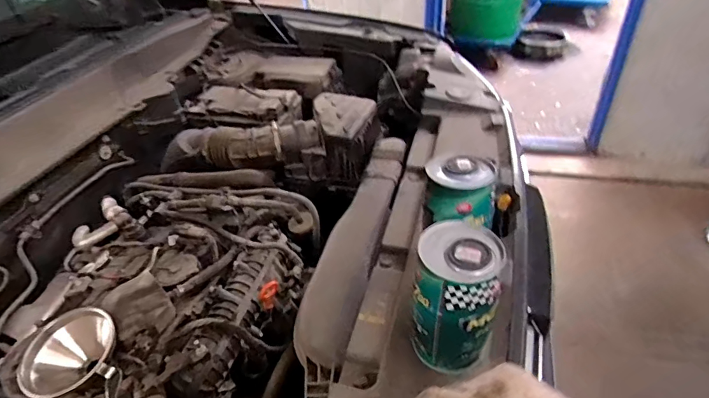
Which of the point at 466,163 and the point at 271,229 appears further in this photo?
the point at 271,229

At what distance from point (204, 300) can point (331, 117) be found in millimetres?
524

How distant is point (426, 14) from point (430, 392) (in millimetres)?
2294

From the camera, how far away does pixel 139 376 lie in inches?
25.08

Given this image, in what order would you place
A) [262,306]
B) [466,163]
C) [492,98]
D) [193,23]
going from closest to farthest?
1. [466,163]
2. [262,306]
3. [492,98]
4. [193,23]

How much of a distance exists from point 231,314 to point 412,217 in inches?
13.43

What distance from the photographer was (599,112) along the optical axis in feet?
7.901

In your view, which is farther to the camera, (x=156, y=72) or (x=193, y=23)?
(x=193, y=23)

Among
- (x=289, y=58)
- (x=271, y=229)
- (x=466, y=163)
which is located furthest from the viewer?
(x=289, y=58)

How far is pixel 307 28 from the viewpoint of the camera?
139.2cm

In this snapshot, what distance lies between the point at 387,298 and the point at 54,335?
0.476 metres

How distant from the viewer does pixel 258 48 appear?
4.766ft

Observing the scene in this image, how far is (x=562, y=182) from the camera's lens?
221.1cm

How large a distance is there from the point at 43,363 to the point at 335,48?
1.118 metres

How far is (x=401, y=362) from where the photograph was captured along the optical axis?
0.564 meters

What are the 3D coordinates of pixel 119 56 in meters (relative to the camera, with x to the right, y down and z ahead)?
(-0.548, -0.333, 1.026)

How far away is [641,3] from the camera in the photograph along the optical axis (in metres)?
1.950

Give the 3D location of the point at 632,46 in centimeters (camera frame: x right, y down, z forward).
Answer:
(128.9, -70.7, 204.4)

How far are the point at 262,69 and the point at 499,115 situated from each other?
72.3 centimetres

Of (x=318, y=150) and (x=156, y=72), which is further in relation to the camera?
(x=156, y=72)

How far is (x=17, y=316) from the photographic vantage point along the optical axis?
833mm

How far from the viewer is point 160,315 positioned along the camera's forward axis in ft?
2.174

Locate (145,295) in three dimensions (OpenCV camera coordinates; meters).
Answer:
(-0.325, 0.151, 0.684)
